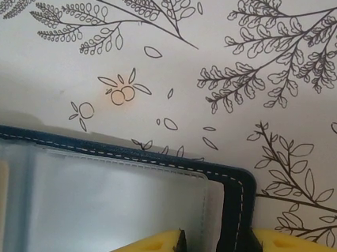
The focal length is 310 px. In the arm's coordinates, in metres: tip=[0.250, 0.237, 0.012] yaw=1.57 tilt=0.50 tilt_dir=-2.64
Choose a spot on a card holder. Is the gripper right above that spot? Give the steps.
Card holder: pixel (101, 205)
Spot straight below the gripper: (218, 242)
Error right in the picture ≈ -0.038 m
Error up in the picture ≈ 0.010 m
Picture right, in the arm's axes = (cos(yaw), sin(yaw)) = (cos(1.57), sin(1.57)) = (0.001, 1.000)
Picture up, in the arm's axes = (-sin(yaw), cos(yaw)) = (-1.000, 0.001)
Move = error right × picture right + error up × picture up = -0.038 × (0.001, 1.000) + 0.010 × (-1.000, 0.001) = (-0.010, -0.038) m
Goal = tip + move = (0.250, 0.237) + (-0.010, -0.038) = (0.240, 0.199) m
Distance to move = √((-0.010)² + (-0.038)²) = 0.039 m
Lined up (within 0.02 m)? 0.039 ≥ 0.02, so no
